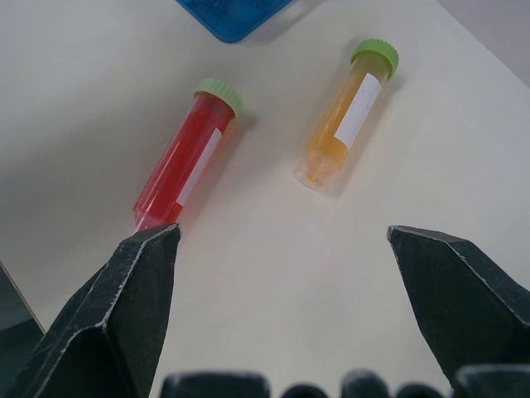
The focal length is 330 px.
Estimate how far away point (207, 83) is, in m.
0.235
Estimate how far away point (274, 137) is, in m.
0.255
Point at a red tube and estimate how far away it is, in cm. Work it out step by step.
Pixel: (183, 166)
Edge pixels: (167, 150), (204, 169)
Size in pixels = √((204 - 167)² + (169 - 150)²) = 42 px
Real size ≈ 2.8 cm
Distance from the camera = focal length · real size / size in pixels = 330 · 2.8 / 42 = 22.0 cm
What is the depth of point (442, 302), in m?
0.076
